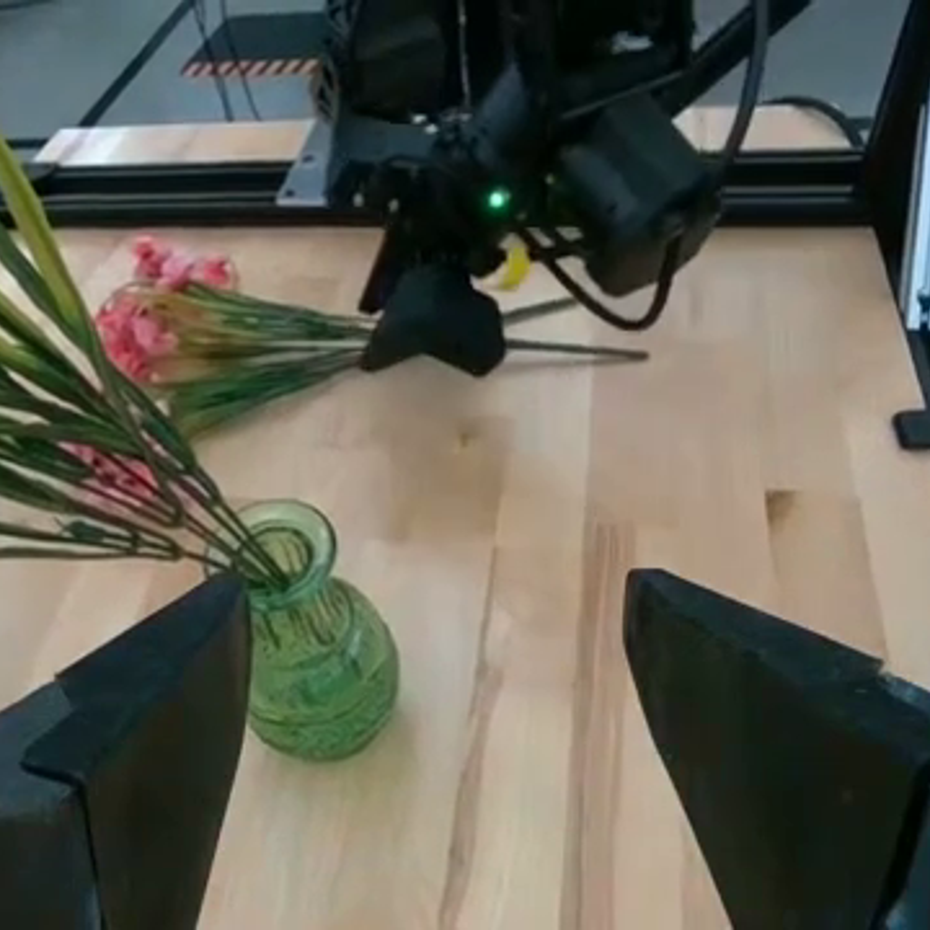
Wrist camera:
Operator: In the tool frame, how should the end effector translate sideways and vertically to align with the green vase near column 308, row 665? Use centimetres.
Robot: Left by 3.0 cm, then down by 13.1 cm
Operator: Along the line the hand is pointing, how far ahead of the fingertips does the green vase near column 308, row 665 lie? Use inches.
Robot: 7.6 in
